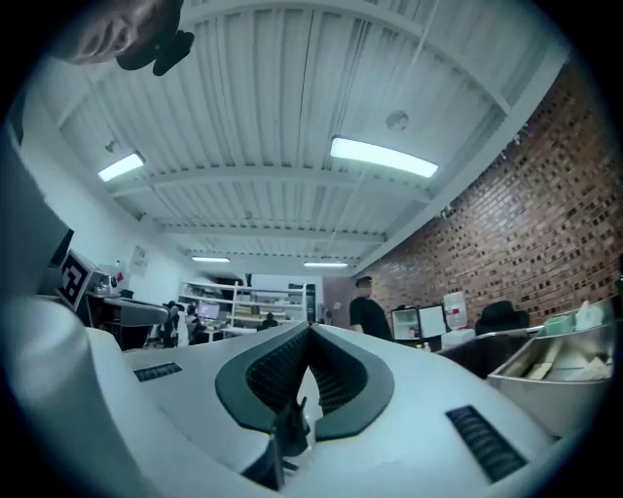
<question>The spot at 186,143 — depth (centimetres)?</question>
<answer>It's roughly 193.4 centimetres from the lens.</answer>
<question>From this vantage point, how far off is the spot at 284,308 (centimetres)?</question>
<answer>Around 586.8 centimetres.</answer>
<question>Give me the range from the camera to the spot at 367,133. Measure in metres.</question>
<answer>The camera is 1.851 metres from the spot at 367,133.</answer>
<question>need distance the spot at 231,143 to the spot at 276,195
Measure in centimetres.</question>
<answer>Best guess: 148.8 centimetres.</answer>
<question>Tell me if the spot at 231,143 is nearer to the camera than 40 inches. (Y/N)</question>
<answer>N</answer>
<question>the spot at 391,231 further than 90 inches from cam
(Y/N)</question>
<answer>Y</answer>
